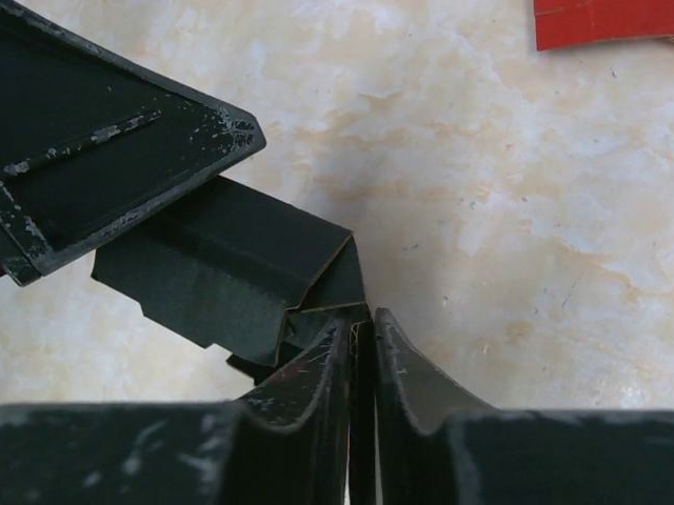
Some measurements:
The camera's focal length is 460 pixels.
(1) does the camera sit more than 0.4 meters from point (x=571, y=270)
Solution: No
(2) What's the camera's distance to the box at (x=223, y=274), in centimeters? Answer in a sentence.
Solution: The depth of the box at (x=223, y=274) is 13.6 centimeters.
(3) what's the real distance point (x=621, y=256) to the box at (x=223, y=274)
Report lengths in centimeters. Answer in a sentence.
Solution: The segment joining point (x=621, y=256) and the box at (x=223, y=274) has a length of 20.1 centimeters.
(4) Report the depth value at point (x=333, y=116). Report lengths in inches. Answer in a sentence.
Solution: Point (x=333, y=116) sits 11.2 inches from the camera.
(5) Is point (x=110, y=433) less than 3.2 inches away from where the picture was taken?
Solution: Yes
